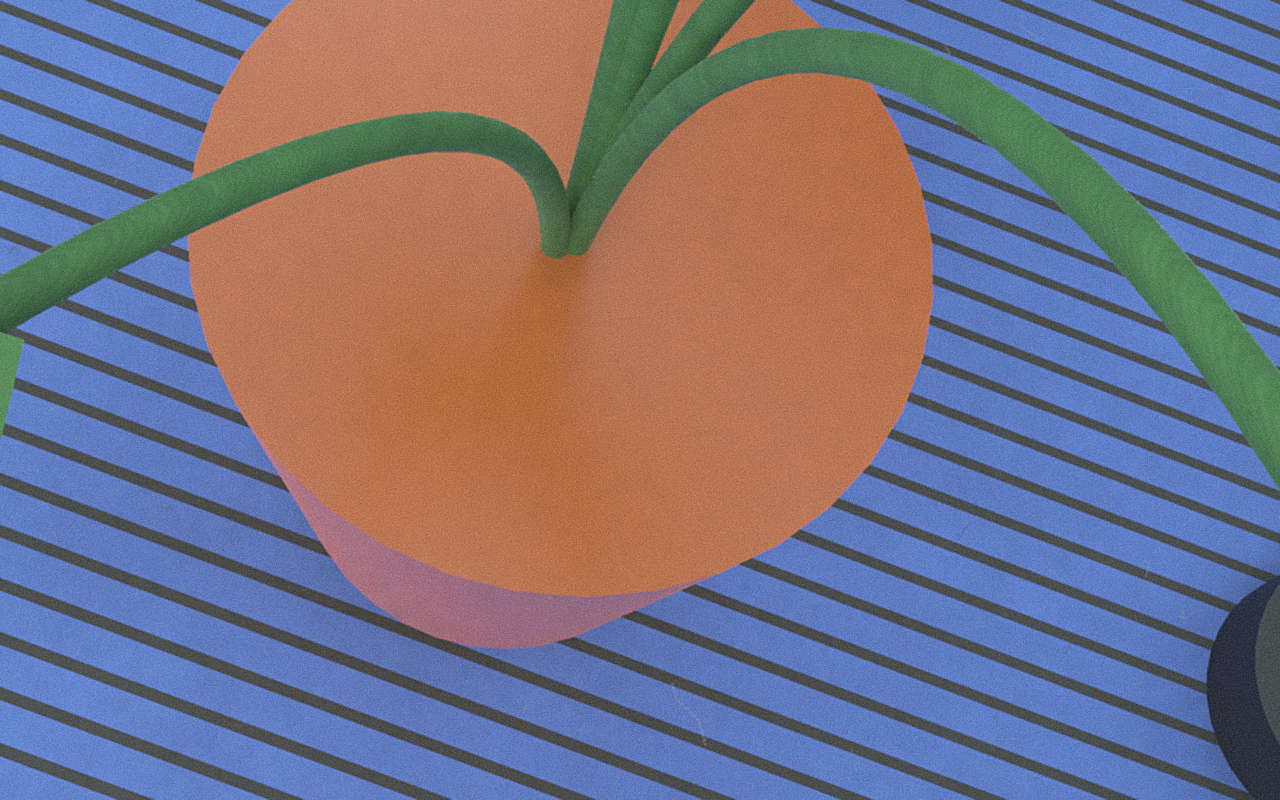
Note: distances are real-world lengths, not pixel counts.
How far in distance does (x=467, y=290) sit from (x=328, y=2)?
1.79 inches

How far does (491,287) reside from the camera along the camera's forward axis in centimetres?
25.7

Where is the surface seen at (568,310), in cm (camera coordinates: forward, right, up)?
(25.8, -0.9, 1.2)

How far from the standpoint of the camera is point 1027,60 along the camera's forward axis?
39.1 centimetres

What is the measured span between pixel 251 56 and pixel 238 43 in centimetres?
10.4

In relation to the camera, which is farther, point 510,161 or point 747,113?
point 747,113

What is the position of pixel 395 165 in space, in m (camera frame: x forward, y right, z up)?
(0.261, -0.032, 0.031)

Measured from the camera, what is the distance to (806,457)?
10.08 inches

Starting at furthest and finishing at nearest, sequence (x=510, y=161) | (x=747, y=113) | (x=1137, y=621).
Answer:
(x=1137, y=621)
(x=747, y=113)
(x=510, y=161)

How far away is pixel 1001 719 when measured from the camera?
34.2 centimetres

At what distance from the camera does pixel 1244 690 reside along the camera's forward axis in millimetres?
336

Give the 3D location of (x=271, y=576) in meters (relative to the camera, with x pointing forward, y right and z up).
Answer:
(0.329, -0.061, -0.029)

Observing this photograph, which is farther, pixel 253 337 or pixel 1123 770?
pixel 1123 770

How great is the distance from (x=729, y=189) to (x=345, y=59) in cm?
5.4

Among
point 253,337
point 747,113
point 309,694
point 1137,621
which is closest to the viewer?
point 253,337

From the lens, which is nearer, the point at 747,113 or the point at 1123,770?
the point at 747,113

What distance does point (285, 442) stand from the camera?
245mm

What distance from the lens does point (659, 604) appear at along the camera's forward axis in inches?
13.34

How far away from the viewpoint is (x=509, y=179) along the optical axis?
263 millimetres

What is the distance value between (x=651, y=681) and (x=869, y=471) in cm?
5.6

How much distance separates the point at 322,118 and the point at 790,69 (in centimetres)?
10.3

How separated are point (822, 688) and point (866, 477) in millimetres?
39

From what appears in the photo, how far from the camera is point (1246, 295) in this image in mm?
380
